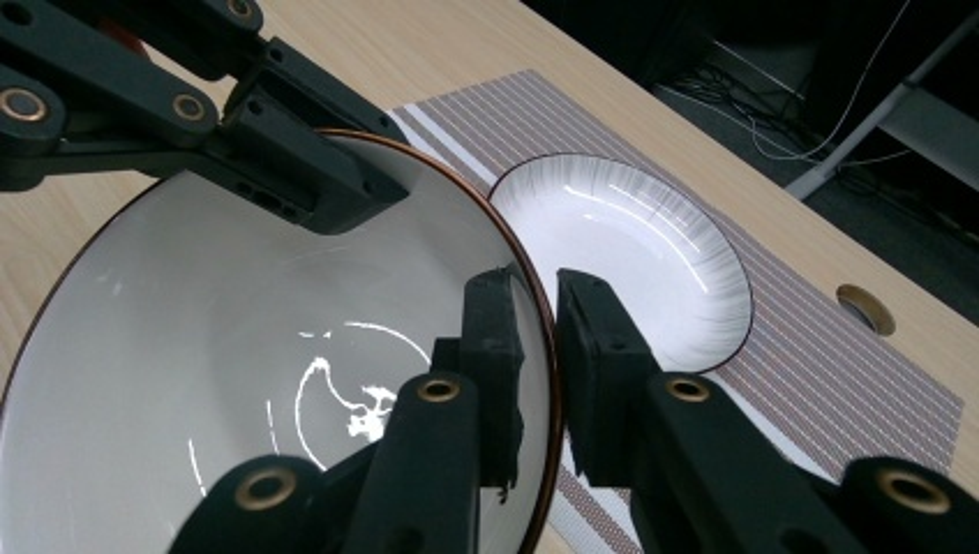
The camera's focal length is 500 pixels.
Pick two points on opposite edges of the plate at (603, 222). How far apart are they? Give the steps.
True size ≈ 18.1 cm
Edges: (496, 183), (749, 322)
Apparent size = √((749 - 496)² + (322 - 183)²) = 289 px
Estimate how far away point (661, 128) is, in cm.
49.4
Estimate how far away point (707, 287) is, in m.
0.34
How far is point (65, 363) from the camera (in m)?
0.11
